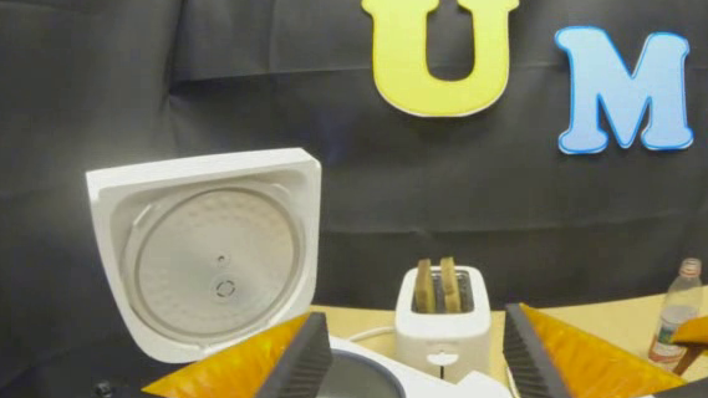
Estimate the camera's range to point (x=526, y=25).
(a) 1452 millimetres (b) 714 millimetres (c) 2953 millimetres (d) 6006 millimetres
(b)
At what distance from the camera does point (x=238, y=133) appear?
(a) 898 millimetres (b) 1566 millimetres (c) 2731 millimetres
(a)
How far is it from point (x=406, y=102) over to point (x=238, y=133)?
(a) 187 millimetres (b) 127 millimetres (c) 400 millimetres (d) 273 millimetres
(c)
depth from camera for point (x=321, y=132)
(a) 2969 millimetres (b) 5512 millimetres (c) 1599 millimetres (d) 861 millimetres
(d)
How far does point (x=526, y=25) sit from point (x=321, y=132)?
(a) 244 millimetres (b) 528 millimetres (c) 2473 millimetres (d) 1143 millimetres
(b)
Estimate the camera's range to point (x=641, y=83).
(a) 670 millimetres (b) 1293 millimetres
(a)
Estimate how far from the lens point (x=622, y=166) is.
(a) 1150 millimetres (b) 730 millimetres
(b)
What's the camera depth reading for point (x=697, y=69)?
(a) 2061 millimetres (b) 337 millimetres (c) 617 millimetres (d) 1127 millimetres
(c)
